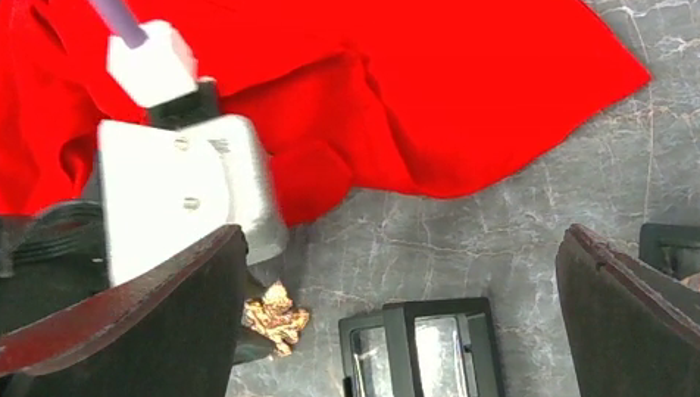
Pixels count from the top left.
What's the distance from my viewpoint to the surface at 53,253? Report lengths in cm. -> 23.0 cm
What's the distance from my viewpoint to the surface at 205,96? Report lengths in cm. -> 19.6 cm
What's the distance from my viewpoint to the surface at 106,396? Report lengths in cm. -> 8.4 cm
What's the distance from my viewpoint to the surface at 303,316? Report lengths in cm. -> 34.9 cm
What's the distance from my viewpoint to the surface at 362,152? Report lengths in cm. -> 33.6 cm
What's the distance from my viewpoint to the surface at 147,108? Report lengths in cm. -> 19.5 cm
